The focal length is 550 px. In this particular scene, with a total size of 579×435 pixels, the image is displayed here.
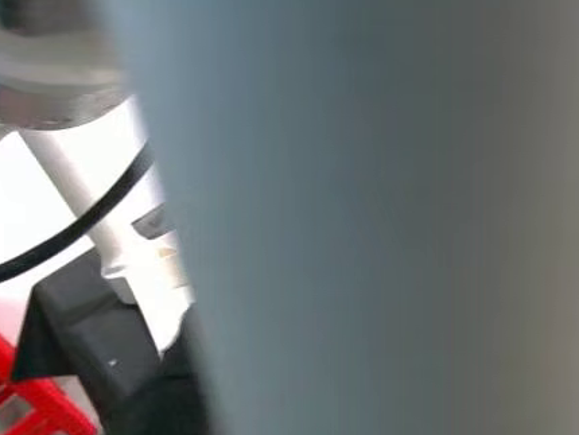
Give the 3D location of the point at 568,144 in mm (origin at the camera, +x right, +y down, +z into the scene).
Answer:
(24, -6, 45)

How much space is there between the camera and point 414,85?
4.5 cm

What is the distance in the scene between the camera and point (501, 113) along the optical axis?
0.146 feet

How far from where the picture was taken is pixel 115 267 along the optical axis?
528 mm

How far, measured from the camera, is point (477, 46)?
0.044 meters

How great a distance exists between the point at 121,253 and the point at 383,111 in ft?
1.682

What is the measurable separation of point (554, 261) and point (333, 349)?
22 millimetres

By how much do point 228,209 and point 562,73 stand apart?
33 millimetres

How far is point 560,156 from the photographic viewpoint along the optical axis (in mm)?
45

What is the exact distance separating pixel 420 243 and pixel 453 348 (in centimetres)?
1.1

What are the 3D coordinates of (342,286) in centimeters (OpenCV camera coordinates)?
(0.5, 0.6, 4.9)

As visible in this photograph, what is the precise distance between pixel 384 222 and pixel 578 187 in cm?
1.7

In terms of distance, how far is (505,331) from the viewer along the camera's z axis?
0.048 metres

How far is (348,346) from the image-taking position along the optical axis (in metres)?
0.052

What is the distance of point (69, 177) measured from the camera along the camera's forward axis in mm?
460

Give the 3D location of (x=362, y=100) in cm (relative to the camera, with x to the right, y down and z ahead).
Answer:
(0.6, -1.0, 4.5)

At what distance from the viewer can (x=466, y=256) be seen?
4.6cm
